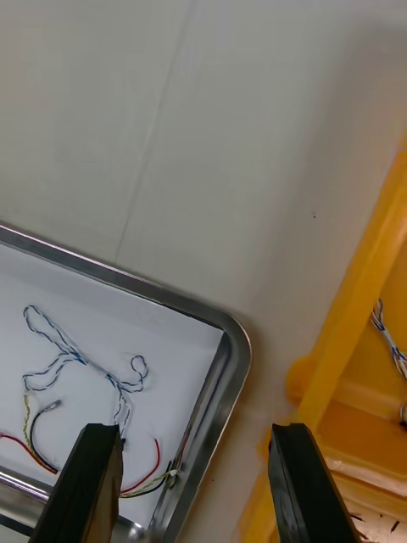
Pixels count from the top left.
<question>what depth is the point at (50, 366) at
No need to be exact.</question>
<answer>The point at (50, 366) is at a depth of 12 in.</answer>
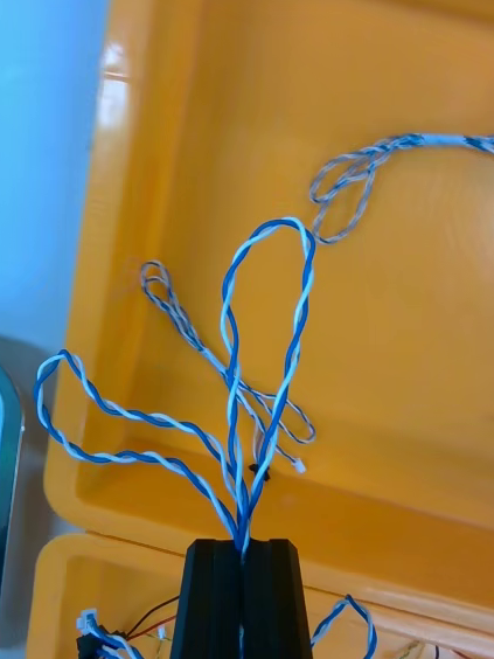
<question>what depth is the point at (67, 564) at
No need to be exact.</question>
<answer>The point at (67, 564) is at a depth of 10 in.</answer>
